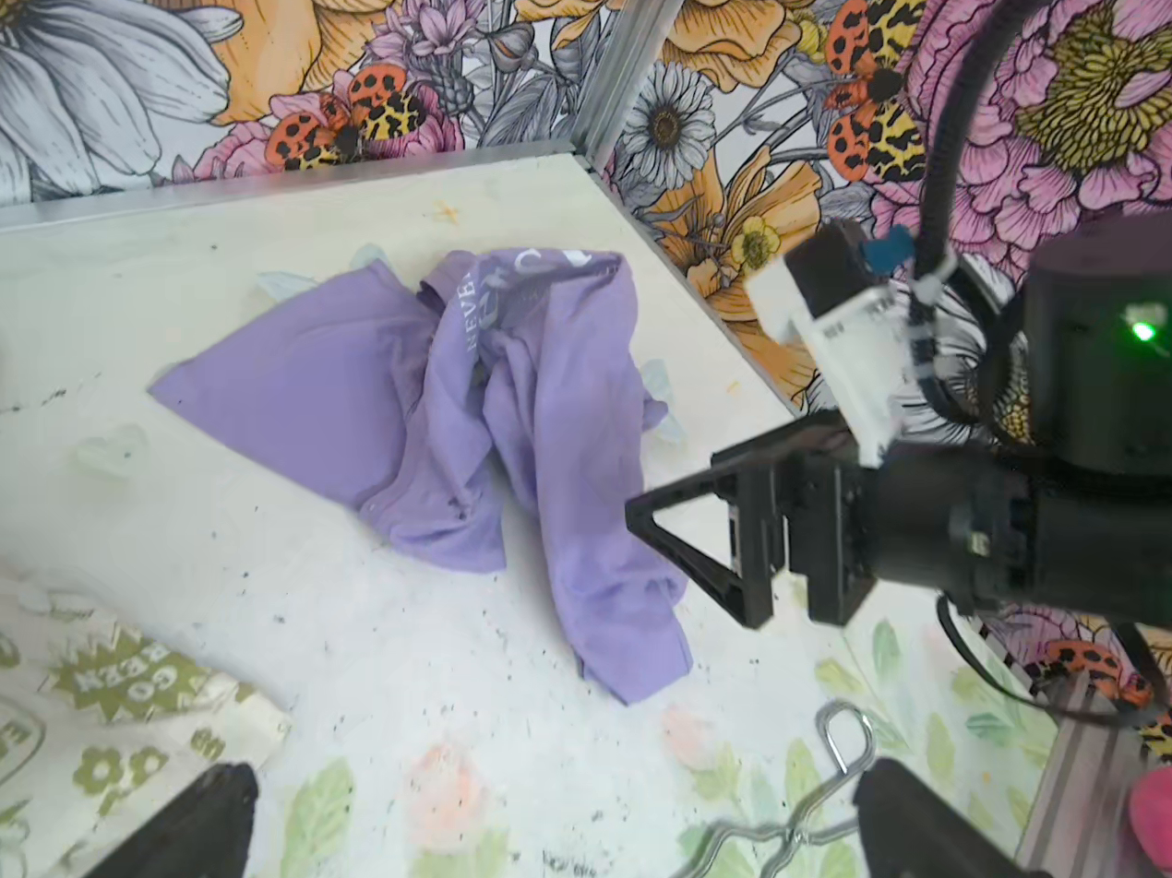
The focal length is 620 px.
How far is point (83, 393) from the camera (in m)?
0.36
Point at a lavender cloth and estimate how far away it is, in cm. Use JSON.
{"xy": [342, 392], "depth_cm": 42.9}
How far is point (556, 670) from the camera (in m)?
0.39
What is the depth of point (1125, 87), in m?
0.43
